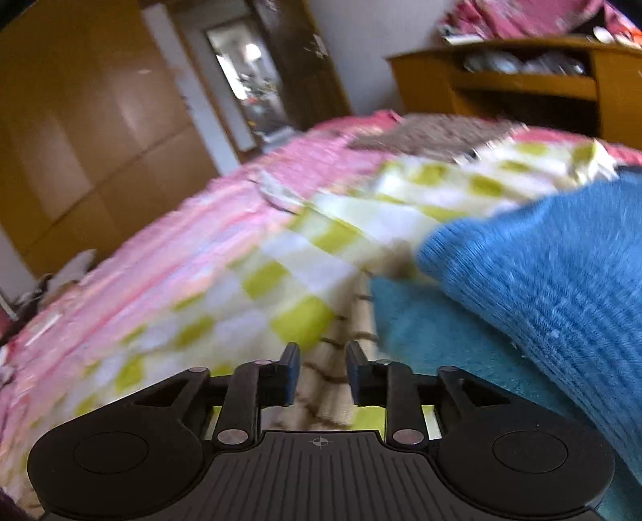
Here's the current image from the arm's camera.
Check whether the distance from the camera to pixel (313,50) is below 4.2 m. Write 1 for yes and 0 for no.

1

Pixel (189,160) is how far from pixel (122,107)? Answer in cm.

approx. 67.4 cm

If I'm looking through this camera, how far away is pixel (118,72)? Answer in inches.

approx. 52.2 in

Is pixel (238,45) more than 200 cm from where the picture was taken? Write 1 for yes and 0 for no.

1

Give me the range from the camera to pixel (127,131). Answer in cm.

approx. 155.5 cm

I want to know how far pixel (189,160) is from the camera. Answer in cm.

approx. 188.8 cm

